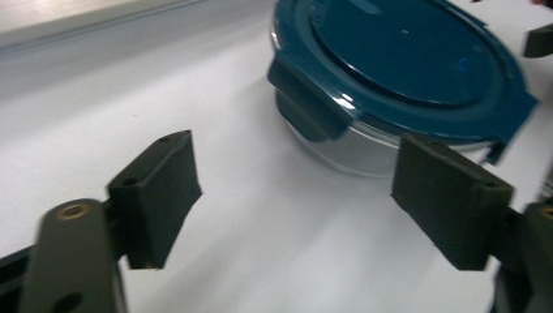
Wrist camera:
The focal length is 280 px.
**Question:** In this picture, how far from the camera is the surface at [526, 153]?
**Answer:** 23.3 centimetres.

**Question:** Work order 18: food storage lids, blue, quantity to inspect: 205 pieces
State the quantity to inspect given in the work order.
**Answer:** The work order lists 205 pieces to inspect.

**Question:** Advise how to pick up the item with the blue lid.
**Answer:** Grip it by the sides and keep it level

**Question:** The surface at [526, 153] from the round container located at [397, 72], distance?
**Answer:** 17.7 centimetres.

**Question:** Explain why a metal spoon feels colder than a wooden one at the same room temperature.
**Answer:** Metal conducts heat away from your hand faster than wood does.

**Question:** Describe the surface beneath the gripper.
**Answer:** A smooth, plain white surface

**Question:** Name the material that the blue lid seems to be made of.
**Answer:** Glossy plastic

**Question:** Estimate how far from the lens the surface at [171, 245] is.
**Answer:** 8.5 centimetres.

